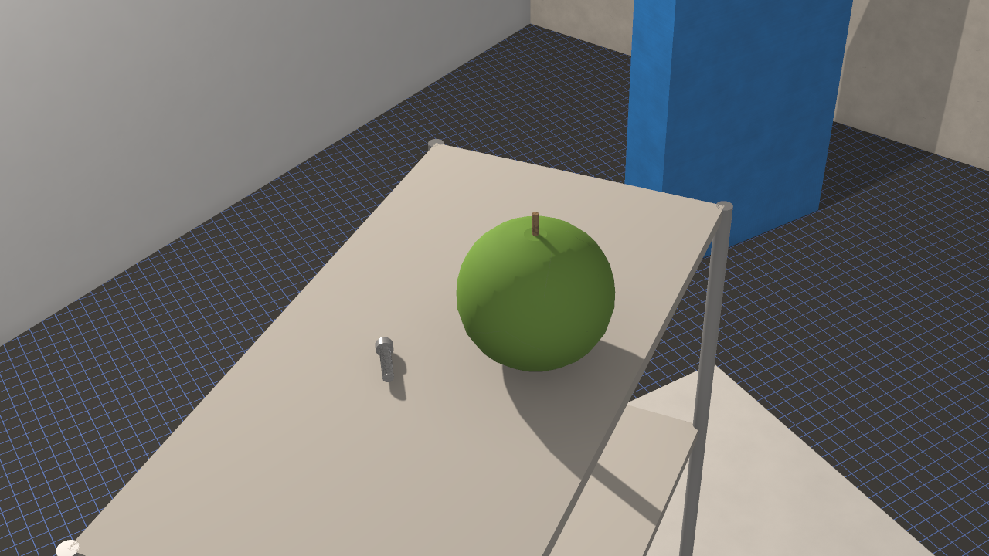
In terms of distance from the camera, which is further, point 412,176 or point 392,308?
point 412,176

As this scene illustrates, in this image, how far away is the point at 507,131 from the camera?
11.670 ft

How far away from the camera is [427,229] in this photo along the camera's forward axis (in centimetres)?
60.7

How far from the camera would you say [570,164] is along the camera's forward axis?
11.193 feet

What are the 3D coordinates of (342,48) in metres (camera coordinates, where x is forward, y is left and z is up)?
(3.409, 0.420, 0.636)

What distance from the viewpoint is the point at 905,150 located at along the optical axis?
3.43 meters

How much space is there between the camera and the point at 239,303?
2.95m

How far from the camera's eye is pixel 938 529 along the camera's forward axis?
2.35 meters

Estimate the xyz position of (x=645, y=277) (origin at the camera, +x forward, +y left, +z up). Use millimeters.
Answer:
(572, -70, 0)

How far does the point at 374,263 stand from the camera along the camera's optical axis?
58.6 cm

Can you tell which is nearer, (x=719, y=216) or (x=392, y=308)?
(x=392, y=308)

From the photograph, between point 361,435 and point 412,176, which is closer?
point 361,435

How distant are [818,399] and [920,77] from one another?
3.757ft

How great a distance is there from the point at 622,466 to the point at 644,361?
0.17m

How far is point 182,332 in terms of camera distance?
9.419 feet

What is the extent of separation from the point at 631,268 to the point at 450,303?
0.09 meters

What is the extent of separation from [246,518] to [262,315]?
8.187 ft
